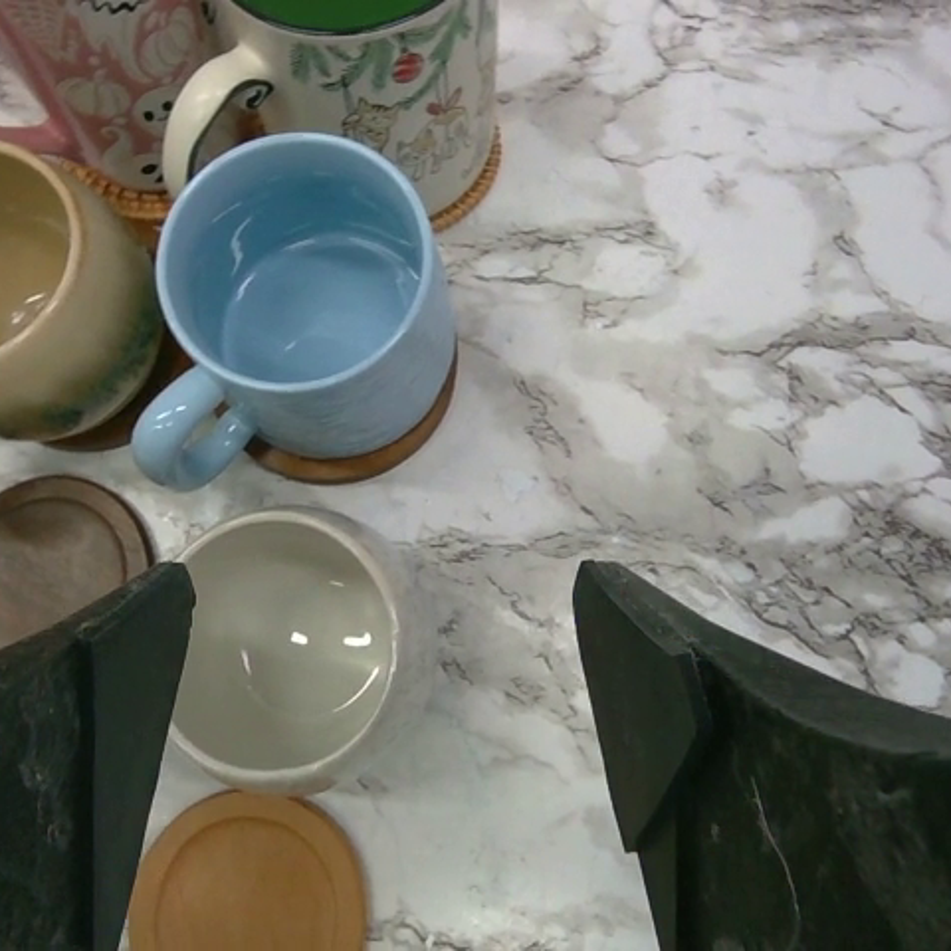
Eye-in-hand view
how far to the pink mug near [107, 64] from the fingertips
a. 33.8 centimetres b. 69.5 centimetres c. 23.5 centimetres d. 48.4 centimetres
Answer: c. 23.5 centimetres
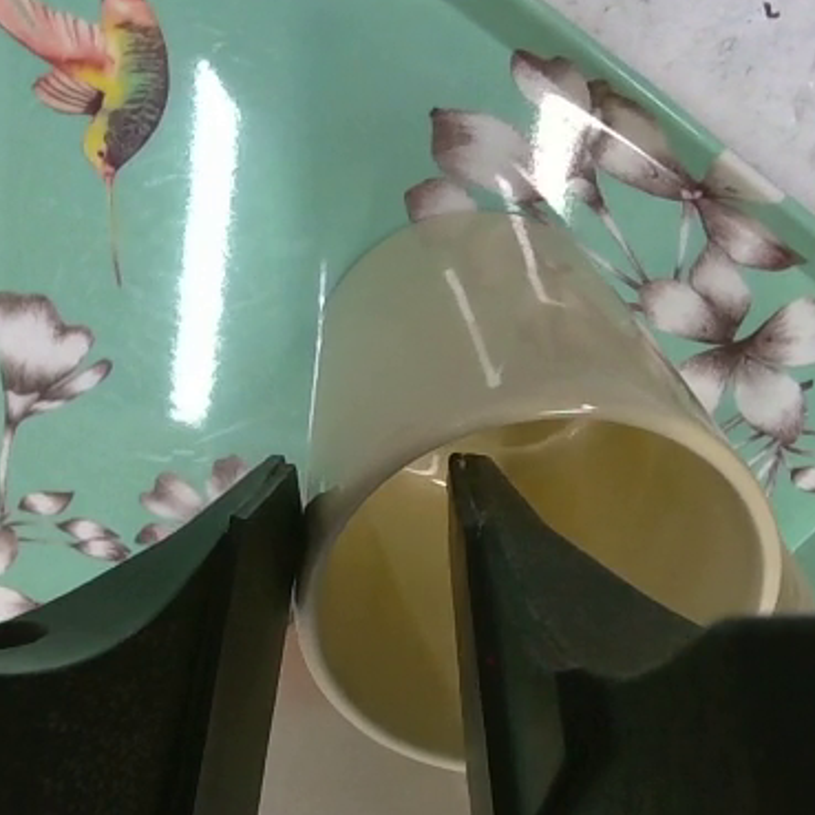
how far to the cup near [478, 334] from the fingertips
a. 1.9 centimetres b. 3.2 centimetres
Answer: b. 3.2 centimetres
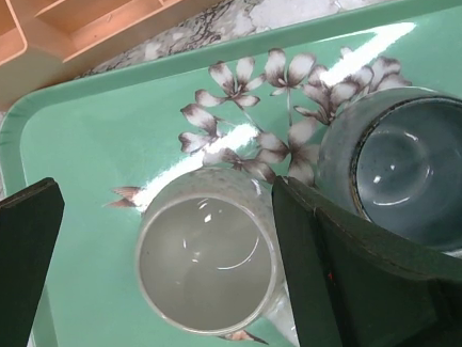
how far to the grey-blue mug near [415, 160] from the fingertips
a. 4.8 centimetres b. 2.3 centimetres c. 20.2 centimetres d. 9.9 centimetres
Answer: c. 20.2 centimetres
